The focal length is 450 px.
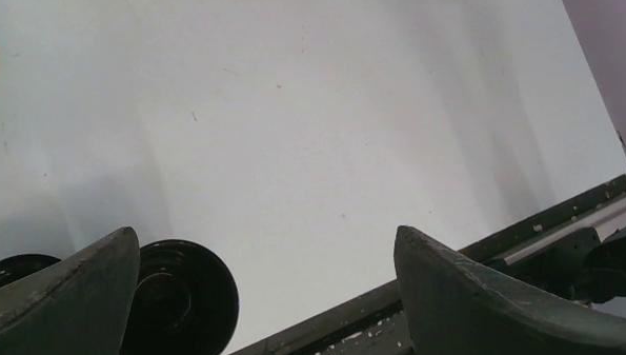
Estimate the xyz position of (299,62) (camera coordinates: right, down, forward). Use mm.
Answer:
(-17, -133, 528)

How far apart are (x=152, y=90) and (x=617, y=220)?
672 mm

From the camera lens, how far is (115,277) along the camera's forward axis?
4.73 inches

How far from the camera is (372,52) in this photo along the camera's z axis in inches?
22.65

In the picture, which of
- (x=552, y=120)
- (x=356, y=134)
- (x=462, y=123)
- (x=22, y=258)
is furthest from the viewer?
(x=552, y=120)

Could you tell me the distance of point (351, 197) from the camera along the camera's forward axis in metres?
0.523

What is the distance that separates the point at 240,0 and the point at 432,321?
1.561ft

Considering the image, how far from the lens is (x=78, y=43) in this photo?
42.8 cm

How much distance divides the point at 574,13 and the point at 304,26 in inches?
21.24

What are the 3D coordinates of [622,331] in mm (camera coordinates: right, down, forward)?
(45, 22, 69)

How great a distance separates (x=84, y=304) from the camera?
100 millimetres

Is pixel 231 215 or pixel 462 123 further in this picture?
pixel 462 123

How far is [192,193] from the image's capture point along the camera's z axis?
0.447 meters

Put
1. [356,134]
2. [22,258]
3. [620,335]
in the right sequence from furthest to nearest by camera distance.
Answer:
[356,134] > [22,258] > [620,335]

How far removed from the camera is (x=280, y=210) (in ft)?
1.586

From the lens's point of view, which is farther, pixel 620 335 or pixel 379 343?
pixel 379 343

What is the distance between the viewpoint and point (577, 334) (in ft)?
0.221

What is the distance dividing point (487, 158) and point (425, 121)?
104 mm

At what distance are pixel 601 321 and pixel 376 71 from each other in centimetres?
51.8

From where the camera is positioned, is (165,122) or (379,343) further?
(379,343)

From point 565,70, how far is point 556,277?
1.071ft

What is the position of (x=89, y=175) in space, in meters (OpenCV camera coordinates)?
(-0.211, -0.002, 0.409)

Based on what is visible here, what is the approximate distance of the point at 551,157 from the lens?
0.671 metres
